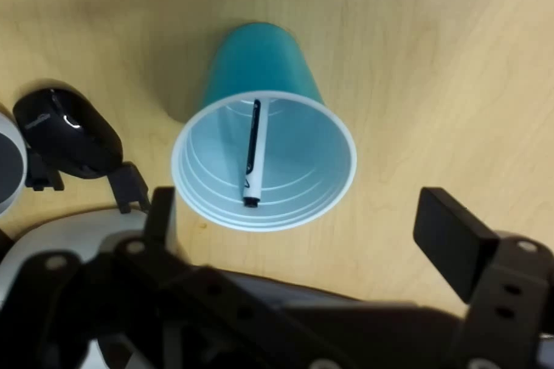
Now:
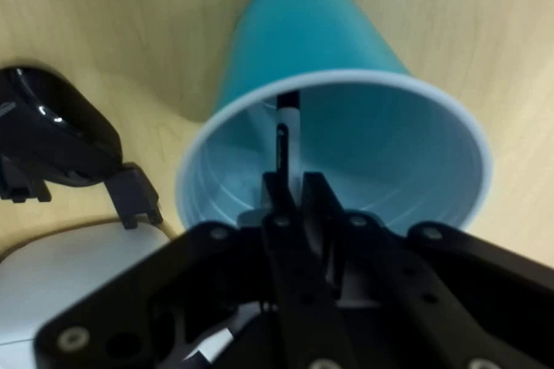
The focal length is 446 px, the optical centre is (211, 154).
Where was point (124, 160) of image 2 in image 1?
[124, 159]
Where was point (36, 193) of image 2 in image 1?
[53, 183]
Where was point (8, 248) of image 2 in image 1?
[24, 229]
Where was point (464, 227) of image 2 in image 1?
[337, 198]
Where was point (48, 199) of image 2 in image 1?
[61, 188]
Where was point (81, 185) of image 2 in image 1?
[89, 177]
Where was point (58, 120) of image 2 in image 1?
[78, 126]
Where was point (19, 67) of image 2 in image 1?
[52, 88]
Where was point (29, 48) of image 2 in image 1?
[57, 73]
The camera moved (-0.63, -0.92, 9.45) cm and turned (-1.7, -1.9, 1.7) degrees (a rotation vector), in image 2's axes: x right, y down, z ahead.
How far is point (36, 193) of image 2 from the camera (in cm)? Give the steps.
Match in image 1: (53, 183)
Lens distortion: small
Without the rotation = (53, 183) rotated by (1.7, 1.9, -1.7) degrees = (70, 174)
Parallax in x = 70 - 36 = 34 px
Pixels from centre = 70 - 211 = -141 px
Depth = (focal length · move right - pixels from centre · move ahead) / parallax = (446 · (-0.63) - (-141) · 9.45) / 34 = (-280.98 - (-1332.45)) / 34 = 1051.47 / 34 = 30.9 cm
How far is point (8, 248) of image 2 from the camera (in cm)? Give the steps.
Match in image 1: (24, 229)
Lens distortion: small
Without the rotation = (24, 229) rotated by (1.7, 1.9, -1.7) degrees = (44, 220)
Parallax in x = 44 - 8 = 36 px
Pixels from centre = 44 - 211 = -167 px
Depth = (focal length · move right - pixels from centre · move ahead) / parallax = (446 · (-0.63) - (-167) · 9.45) / 36 = (-280.98 - (-1578.15)) / 36 = 1297.17 / 36 = 36.0 cm
